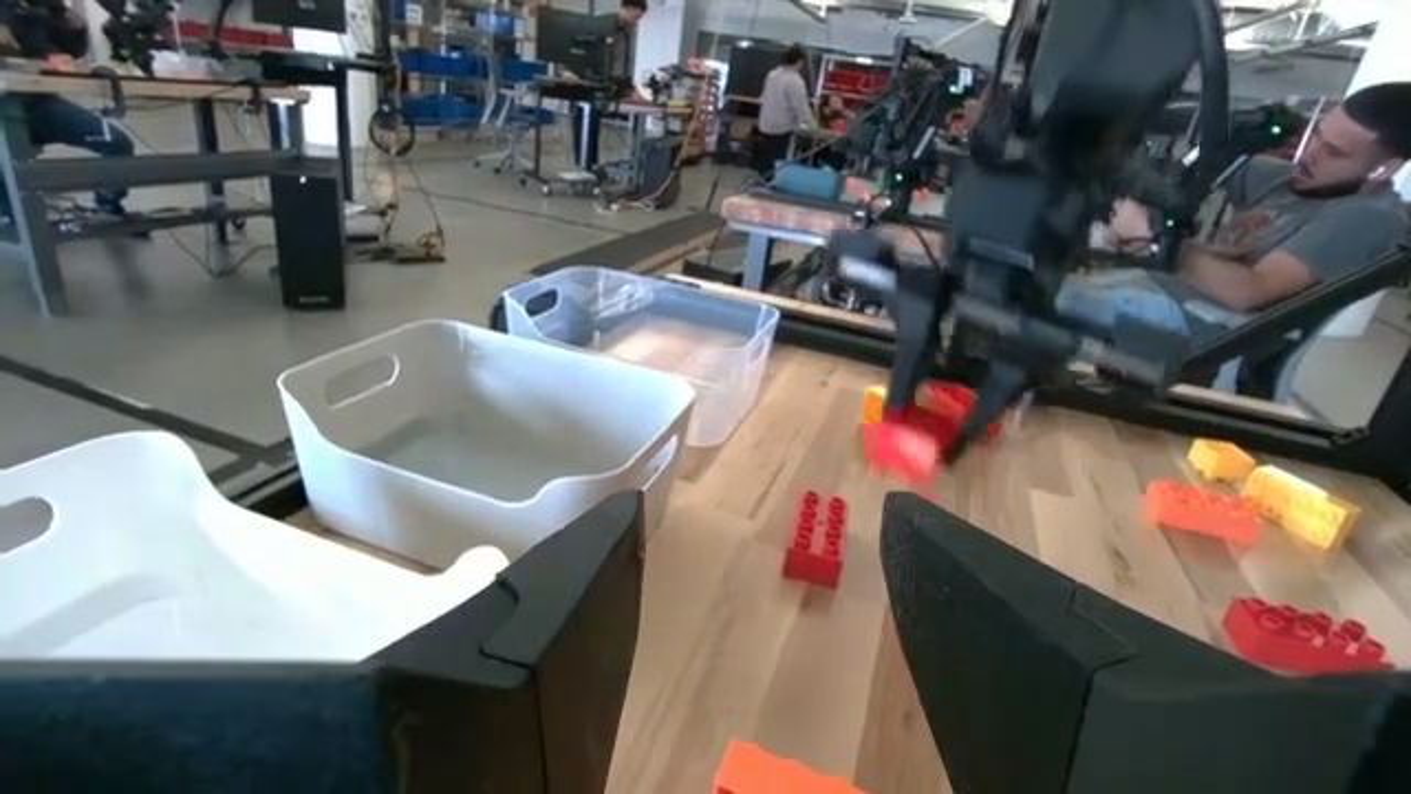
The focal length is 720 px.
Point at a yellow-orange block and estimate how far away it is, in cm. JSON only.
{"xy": [1222, 462], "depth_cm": 58.5}
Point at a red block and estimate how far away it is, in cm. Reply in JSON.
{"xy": [816, 550], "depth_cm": 39.5}
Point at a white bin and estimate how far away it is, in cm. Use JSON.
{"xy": [677, 329], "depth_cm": 73.1}
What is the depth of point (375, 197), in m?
4.301
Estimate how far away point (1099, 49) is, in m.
0.287
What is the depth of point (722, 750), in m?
0.288
